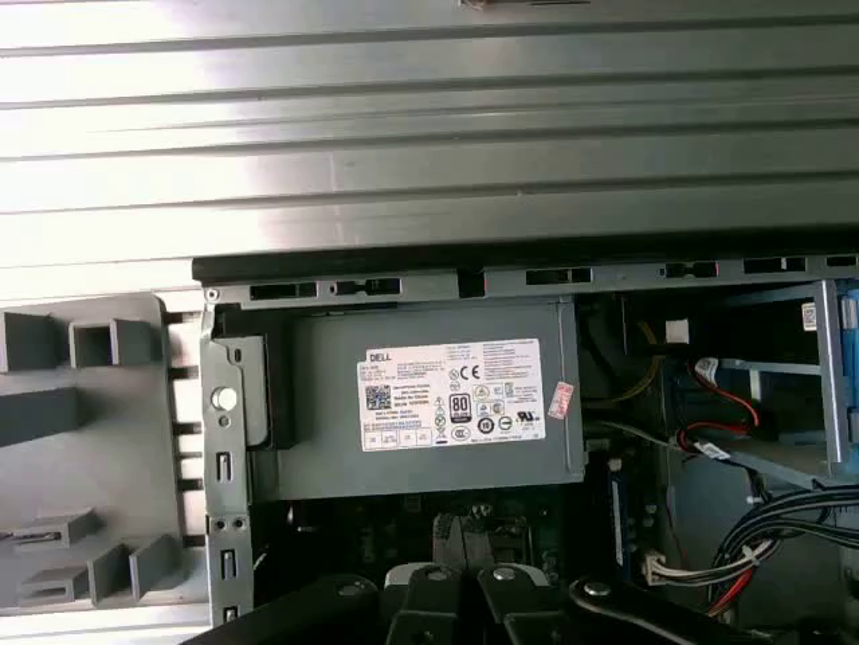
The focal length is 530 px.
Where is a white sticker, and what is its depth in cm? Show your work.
Location: (463, 393)
Opposite edges: (360, 401), (542, 389)
Apparent size = √((542 - 360)² + (401 - 389)²) = 182 px
Actual size ≈ 7.7 cm
Depth = focal length × actual size / apparent size = 530 × 7.7 / 182 = 22.4 cm
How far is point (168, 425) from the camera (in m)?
0.369
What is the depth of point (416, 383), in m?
0.224
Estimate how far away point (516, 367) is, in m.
0.225
